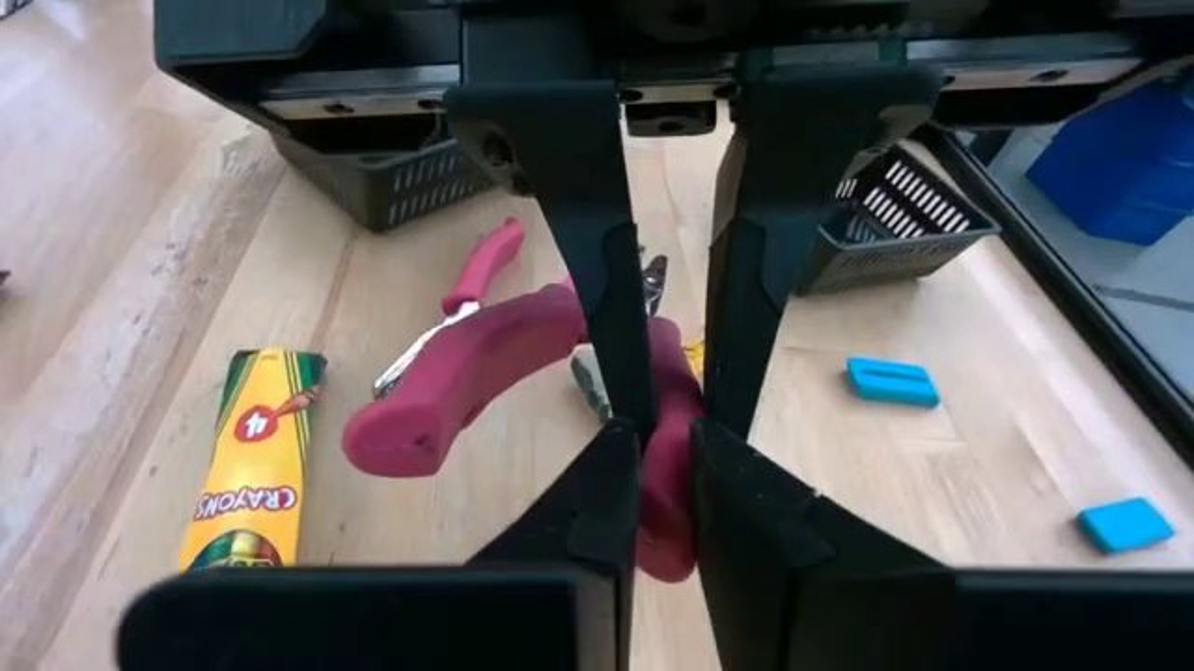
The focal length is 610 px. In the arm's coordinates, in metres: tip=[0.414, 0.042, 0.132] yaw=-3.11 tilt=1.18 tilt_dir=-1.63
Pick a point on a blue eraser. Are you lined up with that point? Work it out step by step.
Blue eraser: pixel (1125, 524)
Where the gripper would land if lowered straight down: below the picture
Gap right in the picture ≈ 0.286 m
Gap up in the picture ≈ 0.089 m
Picture right, in the arm's axes = (cos(yaw), sin(yaw)) = (cos(-3.11), sin(-3.11)) = (-1.000, -0.032)
Picture up, in the arm's axes = (-sin(yaw), cos(yaw)) = (0.032, -1.000)
Move = gap right · picture right + gap up · picture up = 0.286 · (-1.000, -0.032) + 0.089 · (0.032, -1.000) = (-0.283, -0.098) m
Goal = tip + move = (0.414, 0.042) + (-0.283, -0.098) = (0.131, -0.056) m
Length of the move = √((-0.283)² + (-0.098)²) = 0.299 m
Lined up (within 0.02 m)? 0.299 ≥ 0.02, so no
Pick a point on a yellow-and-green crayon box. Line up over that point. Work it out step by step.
Yellow-and-green crayon box: pixel (243, 532)
Where the gripper would land if lowered straight down: below the picture
Gap right in the picture ≈ -0.100 m
Gap up in the picture ≈ 0.028 m
Picture right, in the arm's axes = (cos(yaw), sin(yaw)) = (cos(-3.11), sin(-3.11)) = (-1.000, -0.032)
Picture up, in the arm's axes = (-sin(yaw), cos(yaw)) = (0.032, -1.000)
Move = gap right · picture right + gap up · picture up = -0.100 · (-1.000, -0.032) + 0.028 · (0.032, -1.000) = (0.101, -0.025) m
Goal = tip + move = (0.414, 0.042) + (0.101, -0.025) = (0.515, 0.017) m
Length of the move = √(0.101² + (-0.025)²) = 0.104 m
Already lined up (within 0.02 m)? 0.104 ≥ 0.02, so no
